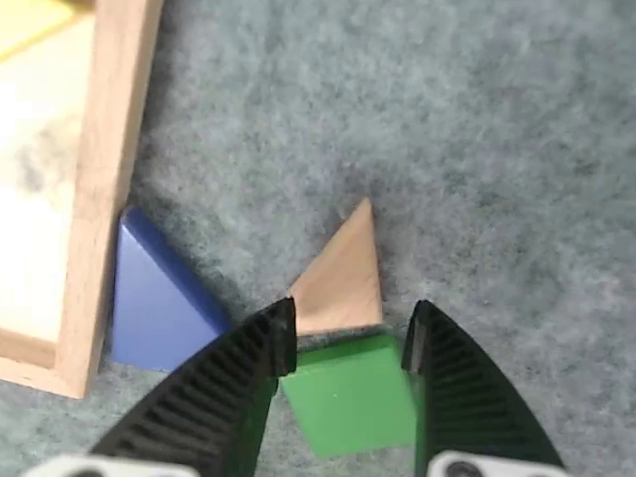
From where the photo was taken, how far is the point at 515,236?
0.409ft

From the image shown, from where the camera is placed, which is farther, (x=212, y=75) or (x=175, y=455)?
(x=212, y=75)

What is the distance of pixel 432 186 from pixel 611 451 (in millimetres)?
112

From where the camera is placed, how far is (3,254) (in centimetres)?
13.0

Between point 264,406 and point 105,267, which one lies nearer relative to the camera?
point 264,406

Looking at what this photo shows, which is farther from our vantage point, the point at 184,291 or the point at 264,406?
the point at 184,291

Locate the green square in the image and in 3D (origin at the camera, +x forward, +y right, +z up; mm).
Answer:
(349, 402), at (140, 9, -47)

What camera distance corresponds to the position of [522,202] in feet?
0.395

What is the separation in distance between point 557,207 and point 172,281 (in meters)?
0.098

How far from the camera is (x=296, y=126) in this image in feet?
0.374

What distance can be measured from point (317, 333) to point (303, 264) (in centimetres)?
2.3

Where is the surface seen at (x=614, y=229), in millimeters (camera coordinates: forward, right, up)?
(123, 74, 2)

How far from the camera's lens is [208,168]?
120 mm

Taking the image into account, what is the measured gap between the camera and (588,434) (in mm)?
154

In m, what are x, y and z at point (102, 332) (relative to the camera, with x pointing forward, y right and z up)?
(0.141, -0.062, -0.027)

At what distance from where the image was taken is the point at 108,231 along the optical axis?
0.119 m

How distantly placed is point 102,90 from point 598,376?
0.152 meters

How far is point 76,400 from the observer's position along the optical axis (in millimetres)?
158
